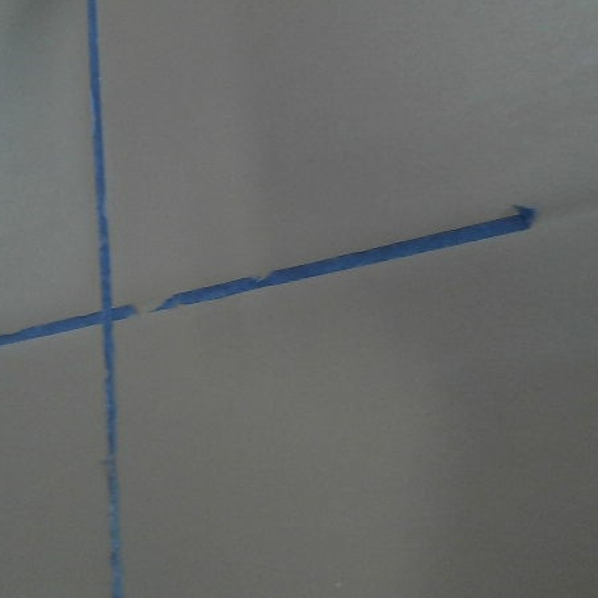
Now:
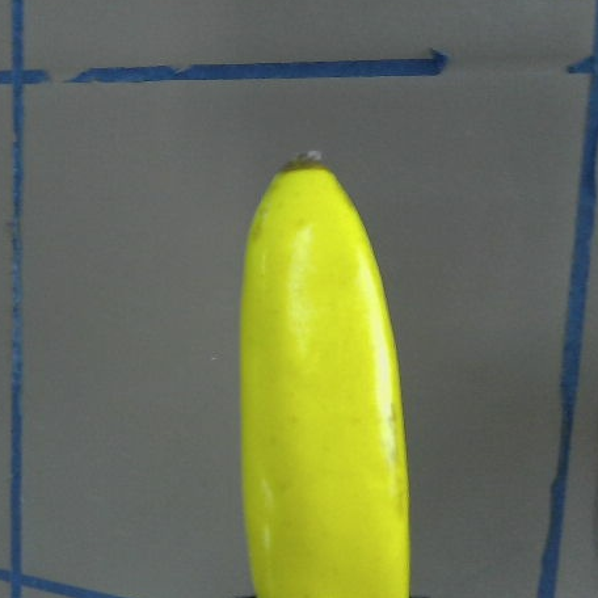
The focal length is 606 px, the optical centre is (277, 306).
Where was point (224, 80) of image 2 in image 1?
[306, 279]
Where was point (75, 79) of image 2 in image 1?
[161, 307]
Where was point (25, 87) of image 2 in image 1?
[114, 323]
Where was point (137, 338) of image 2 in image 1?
[251, 574]
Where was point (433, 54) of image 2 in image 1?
[518, 210]
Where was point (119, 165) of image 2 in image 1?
[212, 382]
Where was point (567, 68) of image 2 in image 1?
out of view
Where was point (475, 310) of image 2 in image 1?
out of view
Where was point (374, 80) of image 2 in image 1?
[461, 248]
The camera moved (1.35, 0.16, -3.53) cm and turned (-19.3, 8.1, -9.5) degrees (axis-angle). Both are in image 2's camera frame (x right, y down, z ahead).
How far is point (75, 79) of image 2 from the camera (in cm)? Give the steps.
Same point in image 1: (161, 307)
Lens distortion: small
Without the rotation = (161, 307) rotated by (19.3, -8.1, 9.5) degrees = (78, 62)
Parallax in y = 62 - 79 = -17 px
Pixels from centre = 62 - 306 = -244 px
Depth = (focal length · move down - pixels from centre · move ahead) / parallax = (606 · 0.16 - (-244) · (-3.53)) / (-17) = (96.96 - 861.32) / (-17) = -764.36 / (-17) = 45.0 cm
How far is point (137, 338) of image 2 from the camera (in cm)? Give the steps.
Same point in image 1: (251, 574)
Lens distortion: small
Without the rotation = (251, 574) rotated by (19.3, -8.1, 9.5) degrees = (144, 344)
Parallax in x = 144 - 137 = 7 px, too small to triangulate
Estimated depth ≈ 44.8 cm
